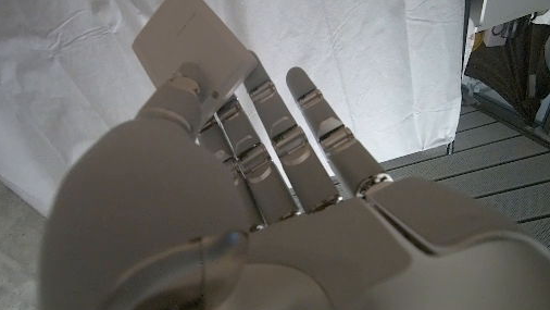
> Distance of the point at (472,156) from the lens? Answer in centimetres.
approx. 216.7 centimetres
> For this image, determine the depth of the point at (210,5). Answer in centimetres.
approx. 66.2 centimetres
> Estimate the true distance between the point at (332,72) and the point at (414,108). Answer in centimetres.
approx. 34.4 centimetres
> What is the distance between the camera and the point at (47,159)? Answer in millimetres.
approx. 819 millimetres
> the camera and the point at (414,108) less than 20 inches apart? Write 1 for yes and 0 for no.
0
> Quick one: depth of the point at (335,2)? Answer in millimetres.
approx. 690 millimetres
